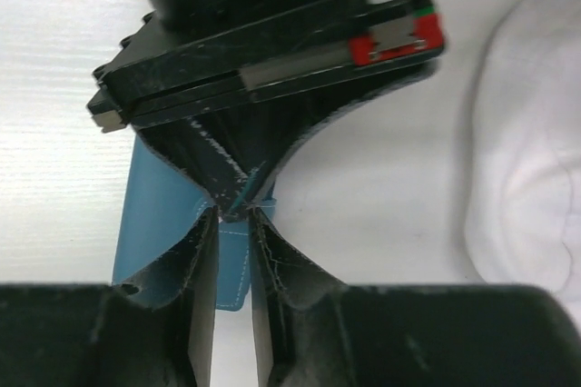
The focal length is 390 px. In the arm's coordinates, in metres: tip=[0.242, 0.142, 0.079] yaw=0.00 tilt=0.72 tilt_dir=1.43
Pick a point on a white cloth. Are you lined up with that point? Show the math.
White cloth: at (545, 221)
Spot straight below the gripper: (225, 197)
Gap right in the image ~ 0.176 m
Gap up in the image ~ -0.022 m
Image right, in the arm's axes = (cos(yaw), sin(yaw)) = (cos(0.00), sin(0.00)) = (1.000, 0.000)
Image up, in the arm's axes = (-sin(yaw), cos(yaw)) = (0.000, 1.000)
Move = gap right * image right + gap up * image up = 0.176 * (1.000, 0.000) + (-0.022) * (0.000, 1.000) = (0.176, -0.022) m
Goal = tip + move = (0.242, 0.142) + (0.176, -0.022) = (0.418, 0.120) m
Length of the move = sqrt(0.176**2 + (-0.022)**2) = 0.177 m
Lined up (within 0.02 m)? 0.177 >= 0.02, so no
